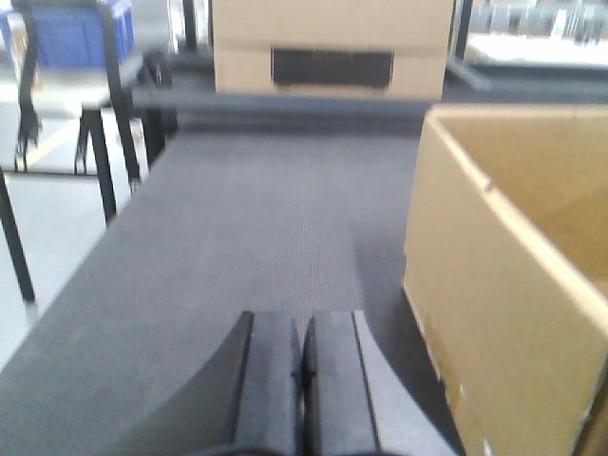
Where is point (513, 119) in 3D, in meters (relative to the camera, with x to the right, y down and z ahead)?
(0.213, -0.085, 0.460)

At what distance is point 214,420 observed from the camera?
2.72 inches

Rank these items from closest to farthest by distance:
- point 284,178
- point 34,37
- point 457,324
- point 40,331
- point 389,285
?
point 457,324, point 40,331, point 389,285, point 284,178, point 34,37

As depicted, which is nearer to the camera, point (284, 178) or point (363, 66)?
point (284, 178)

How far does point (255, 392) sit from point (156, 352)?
39.3 centimetres

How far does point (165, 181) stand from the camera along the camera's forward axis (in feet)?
2.53

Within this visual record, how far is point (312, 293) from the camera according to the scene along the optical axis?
0.52 m

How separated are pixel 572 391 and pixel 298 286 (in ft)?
1.11

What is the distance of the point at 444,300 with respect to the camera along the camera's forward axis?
388mm

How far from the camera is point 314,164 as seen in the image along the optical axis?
2.754ft

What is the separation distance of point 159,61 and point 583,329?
1.27 meters

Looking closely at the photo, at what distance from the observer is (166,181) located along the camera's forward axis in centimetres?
77.0

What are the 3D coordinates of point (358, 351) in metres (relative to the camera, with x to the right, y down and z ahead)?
(0.012, 0.027, 0.088)

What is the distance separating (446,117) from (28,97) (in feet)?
3.83

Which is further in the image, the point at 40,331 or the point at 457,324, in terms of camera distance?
the point at 40,331

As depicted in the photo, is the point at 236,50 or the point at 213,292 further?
the point at 236,50

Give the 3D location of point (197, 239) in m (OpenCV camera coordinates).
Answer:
(-0.126, 0.043, 0.613)

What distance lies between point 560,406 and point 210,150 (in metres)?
0.75

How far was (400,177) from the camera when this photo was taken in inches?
31.53

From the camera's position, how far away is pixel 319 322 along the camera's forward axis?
0.10 m

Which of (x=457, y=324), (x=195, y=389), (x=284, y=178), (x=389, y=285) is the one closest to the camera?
(x=195, y=389)

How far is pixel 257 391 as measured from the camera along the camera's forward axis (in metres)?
0.08

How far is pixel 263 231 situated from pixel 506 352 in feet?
1.30
